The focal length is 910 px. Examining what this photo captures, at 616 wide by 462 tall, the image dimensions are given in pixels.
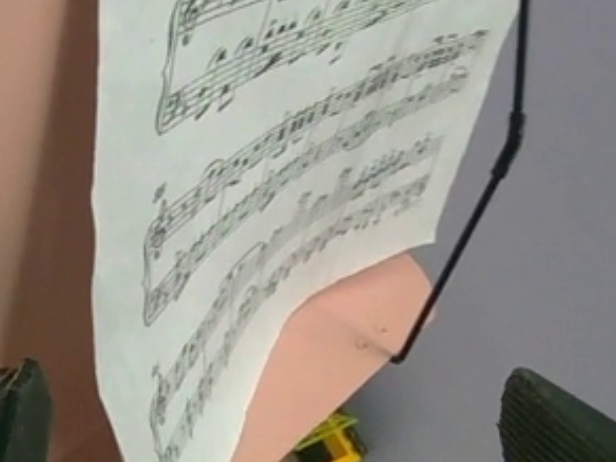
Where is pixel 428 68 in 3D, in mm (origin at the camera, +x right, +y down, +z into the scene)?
(36, -48, 274)

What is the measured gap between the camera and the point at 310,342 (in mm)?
288

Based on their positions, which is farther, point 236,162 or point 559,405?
point 236,162

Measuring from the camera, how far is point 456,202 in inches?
32.43

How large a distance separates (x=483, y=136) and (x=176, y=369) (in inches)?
25.33

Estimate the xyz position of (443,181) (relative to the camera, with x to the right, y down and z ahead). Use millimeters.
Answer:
(49, -18, 336)

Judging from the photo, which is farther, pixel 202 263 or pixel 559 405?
pixel 202 263

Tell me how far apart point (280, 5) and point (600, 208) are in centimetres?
62.4

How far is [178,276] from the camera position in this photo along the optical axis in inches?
7.20

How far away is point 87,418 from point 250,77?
0.281 feet

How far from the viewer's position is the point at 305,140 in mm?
224

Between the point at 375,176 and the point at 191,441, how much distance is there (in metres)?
0.113

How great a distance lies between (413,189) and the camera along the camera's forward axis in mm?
319

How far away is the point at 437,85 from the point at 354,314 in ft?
0.267

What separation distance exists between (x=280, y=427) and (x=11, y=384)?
0.442 ft

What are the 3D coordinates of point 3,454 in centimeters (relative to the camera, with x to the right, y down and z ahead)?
(-4.2, 3.1, 12.3)

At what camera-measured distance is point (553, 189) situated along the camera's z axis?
30.29 inches

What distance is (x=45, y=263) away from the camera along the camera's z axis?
0.498 ft

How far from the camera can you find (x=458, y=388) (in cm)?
83.7

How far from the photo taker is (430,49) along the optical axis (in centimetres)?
26.6
